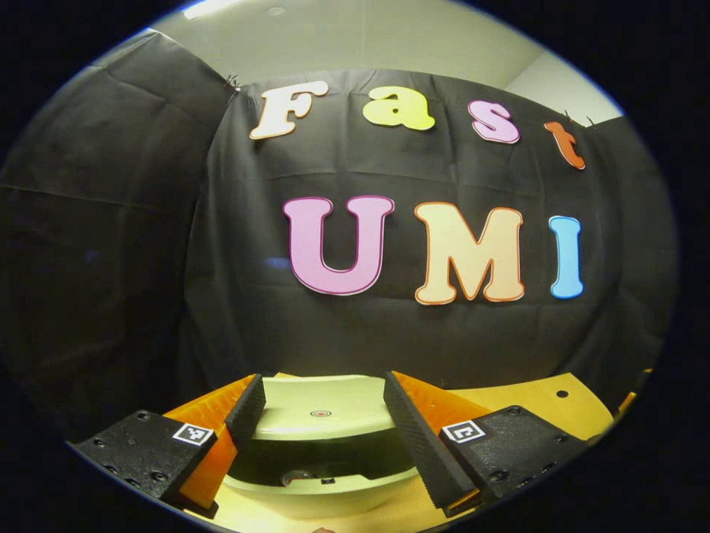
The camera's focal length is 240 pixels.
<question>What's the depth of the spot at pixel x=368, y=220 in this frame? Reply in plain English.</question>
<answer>Approximately 615 millimeters.</answer>
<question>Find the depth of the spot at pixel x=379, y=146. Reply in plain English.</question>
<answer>It's roughly 608 millimeters from the lens.</answer>
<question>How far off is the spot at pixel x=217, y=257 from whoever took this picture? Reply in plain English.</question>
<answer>I'd estimate 685 millimeters.</answer>
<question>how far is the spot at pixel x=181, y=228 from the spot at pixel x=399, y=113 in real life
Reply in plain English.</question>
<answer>~804 millimeters</answer>
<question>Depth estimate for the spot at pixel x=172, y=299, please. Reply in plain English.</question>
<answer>Approximately 564 millimeters.</answer>
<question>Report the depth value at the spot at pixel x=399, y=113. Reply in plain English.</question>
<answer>Estimated at 602 millimeters.</answer>
